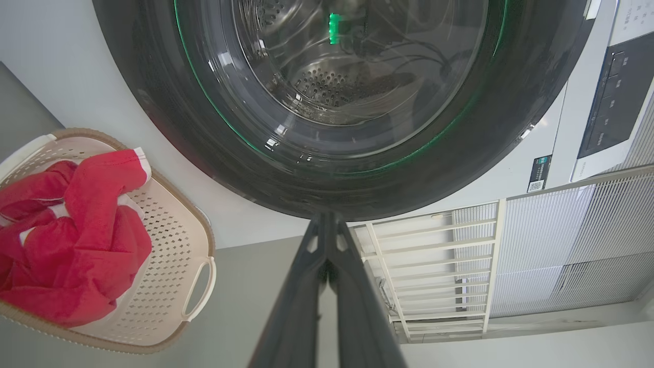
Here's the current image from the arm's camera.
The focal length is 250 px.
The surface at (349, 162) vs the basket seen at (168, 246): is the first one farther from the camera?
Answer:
nope
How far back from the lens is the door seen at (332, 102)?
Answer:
Maybe 36.5 centimeters.
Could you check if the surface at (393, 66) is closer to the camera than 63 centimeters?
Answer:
yep
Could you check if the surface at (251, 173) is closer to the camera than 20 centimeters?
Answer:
nope
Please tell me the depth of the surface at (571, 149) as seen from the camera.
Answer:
Close to 35.2 centimeters.
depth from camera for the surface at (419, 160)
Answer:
I'd estimate 34.6 centimeters.
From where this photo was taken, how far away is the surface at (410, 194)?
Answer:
Roughly 37.2 centimeters from the viewpoint.
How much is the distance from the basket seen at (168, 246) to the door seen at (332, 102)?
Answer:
Around 42.5 centimeters, point to point.
